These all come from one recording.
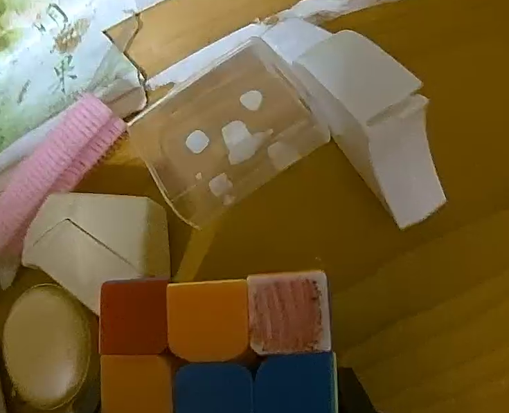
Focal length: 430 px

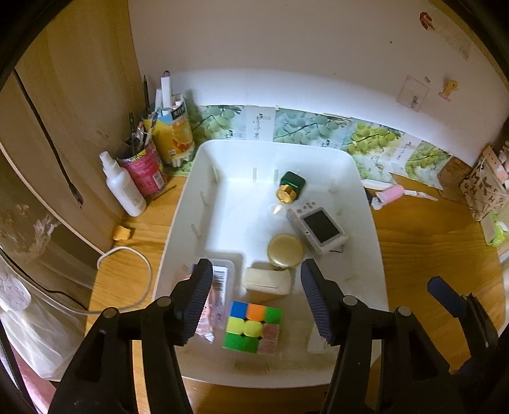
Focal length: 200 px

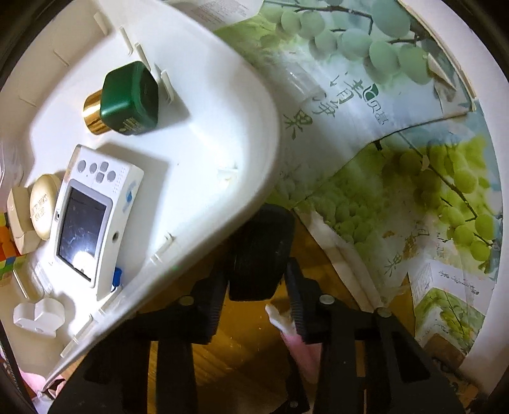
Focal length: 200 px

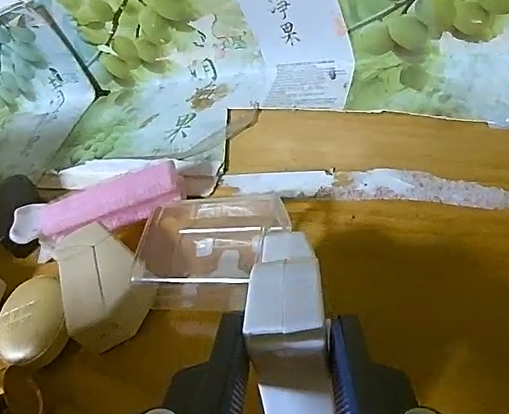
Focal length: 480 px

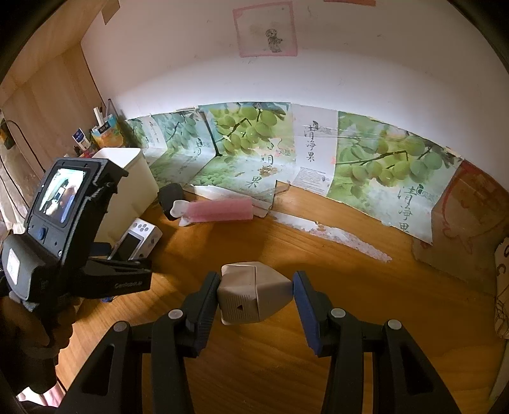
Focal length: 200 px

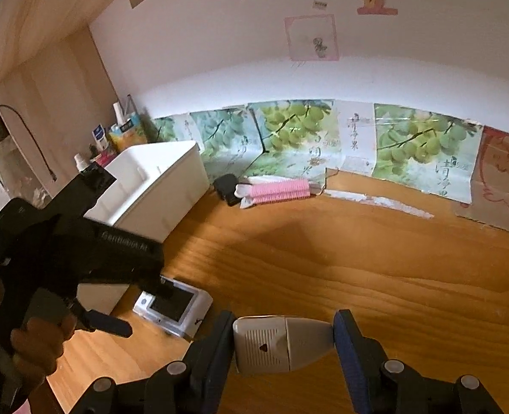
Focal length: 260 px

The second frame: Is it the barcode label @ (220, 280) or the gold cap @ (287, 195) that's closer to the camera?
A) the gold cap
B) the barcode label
B
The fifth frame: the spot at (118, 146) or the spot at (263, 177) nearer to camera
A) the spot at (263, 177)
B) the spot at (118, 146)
A
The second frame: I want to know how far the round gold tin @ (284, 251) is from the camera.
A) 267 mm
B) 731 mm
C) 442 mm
A
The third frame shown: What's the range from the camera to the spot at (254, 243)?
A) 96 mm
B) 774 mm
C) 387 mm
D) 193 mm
A
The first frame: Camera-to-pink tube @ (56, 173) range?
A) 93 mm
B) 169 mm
B
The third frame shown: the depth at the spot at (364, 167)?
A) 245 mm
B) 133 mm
B
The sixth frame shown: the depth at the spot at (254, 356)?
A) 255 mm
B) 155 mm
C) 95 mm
C
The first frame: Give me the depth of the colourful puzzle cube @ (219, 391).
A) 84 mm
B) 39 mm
A
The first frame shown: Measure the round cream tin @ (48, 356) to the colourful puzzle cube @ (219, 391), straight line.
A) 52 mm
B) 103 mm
B
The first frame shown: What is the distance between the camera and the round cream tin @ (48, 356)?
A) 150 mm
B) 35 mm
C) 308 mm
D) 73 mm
A
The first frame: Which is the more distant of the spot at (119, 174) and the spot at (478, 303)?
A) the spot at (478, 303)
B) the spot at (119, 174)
B
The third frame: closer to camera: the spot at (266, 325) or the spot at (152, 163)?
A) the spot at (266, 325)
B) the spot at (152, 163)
B
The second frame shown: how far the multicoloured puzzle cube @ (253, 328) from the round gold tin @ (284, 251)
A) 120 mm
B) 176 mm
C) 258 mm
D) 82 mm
A
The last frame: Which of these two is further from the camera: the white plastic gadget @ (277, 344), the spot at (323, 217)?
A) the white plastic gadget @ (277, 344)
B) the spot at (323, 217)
B
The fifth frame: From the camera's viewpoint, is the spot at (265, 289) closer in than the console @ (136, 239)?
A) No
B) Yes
B
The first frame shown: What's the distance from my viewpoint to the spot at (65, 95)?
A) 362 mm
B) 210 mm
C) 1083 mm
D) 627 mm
B
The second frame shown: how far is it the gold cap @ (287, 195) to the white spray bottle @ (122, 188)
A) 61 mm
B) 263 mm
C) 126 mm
B
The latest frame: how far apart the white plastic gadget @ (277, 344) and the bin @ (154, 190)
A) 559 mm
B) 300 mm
B
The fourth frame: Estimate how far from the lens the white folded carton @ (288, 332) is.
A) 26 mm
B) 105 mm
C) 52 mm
B
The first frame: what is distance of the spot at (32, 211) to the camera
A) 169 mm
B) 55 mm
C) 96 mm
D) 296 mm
A
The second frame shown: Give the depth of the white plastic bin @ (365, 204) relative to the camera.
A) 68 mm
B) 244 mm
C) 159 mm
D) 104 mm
B
